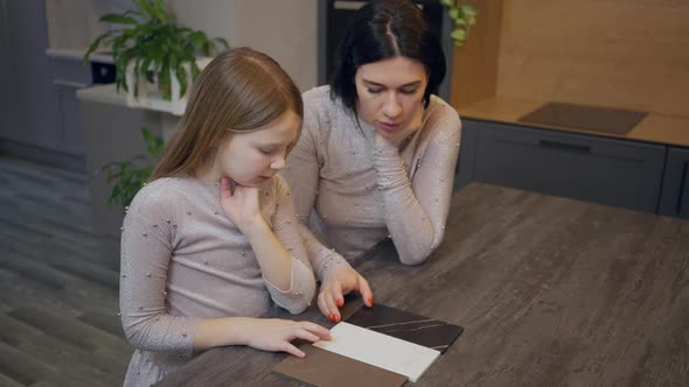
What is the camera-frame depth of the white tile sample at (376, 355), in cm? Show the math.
Edge pixels: (329, 331), (432, 363)
Actual size parallel to the image plane ≈ 17.7 cm
Apparent size = sqrt((432 - 329)^2 + (363 - 331)^2) = 108 px
Focal length ≈ 720 px
Distance from the camera = focal length * actual size / apparent size = 720 * 17.7 / 108 = 118.0 cm
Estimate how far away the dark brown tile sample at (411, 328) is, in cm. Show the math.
Edge pixels: (355, 312), (456, 340)
Actual size parallel to the image plane ≈ 18.4 cm
Apparent size = sqrt((456 - 355)^2 + (340 - 312)^2) = 105 px
Distance from the camera = focal length * actual size / apparent size = 720 * 18.4 / 105 = 126.2 cm
